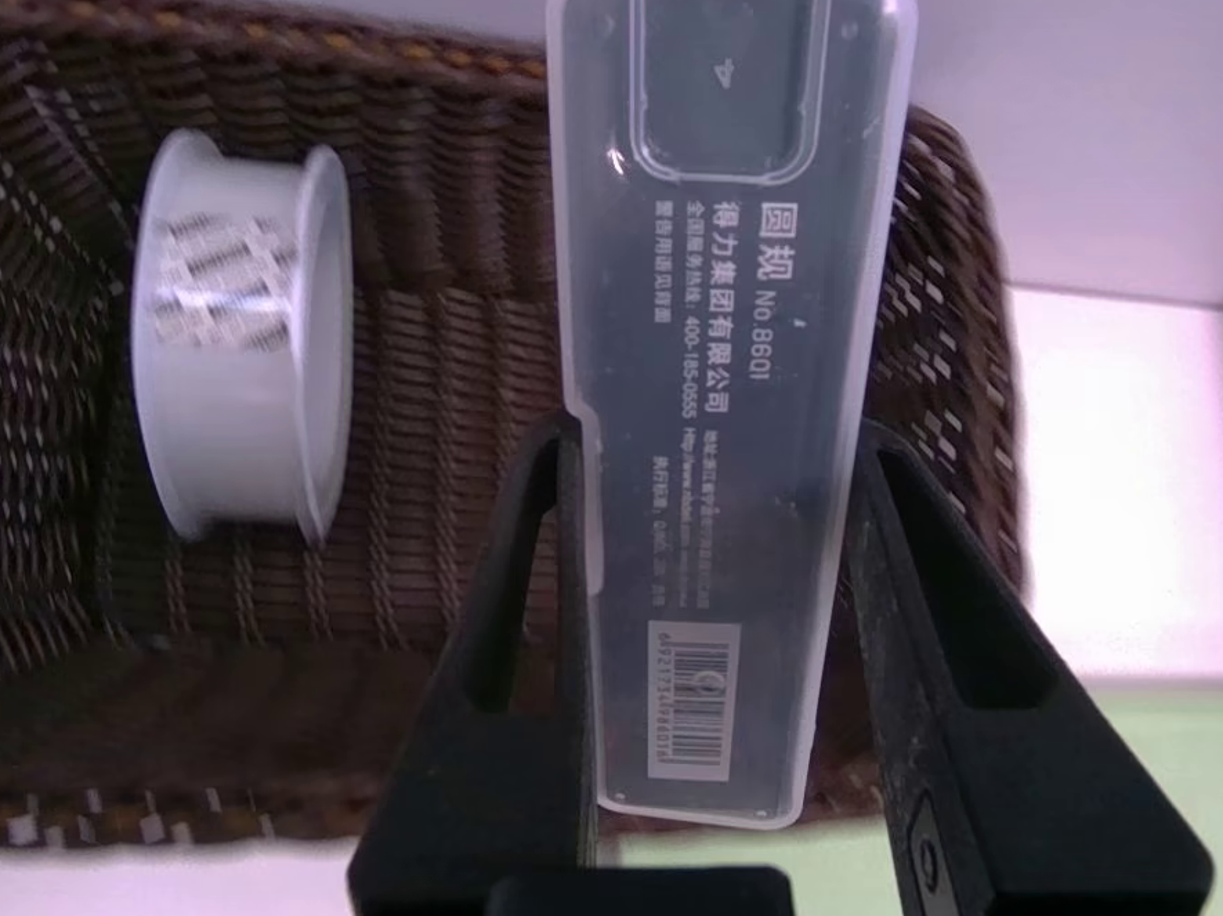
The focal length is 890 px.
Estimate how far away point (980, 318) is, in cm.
25.0
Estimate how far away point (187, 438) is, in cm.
21.0
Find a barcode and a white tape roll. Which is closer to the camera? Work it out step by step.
Barcode: pixel (694, 647), depth ≈ 15.4 cm
White tape roll: pixel (246, 253), depth ≈ 20.7 cm
Comparison: 15.4 < 20.7
Closer to the camera: barcode
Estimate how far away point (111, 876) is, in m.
0.268
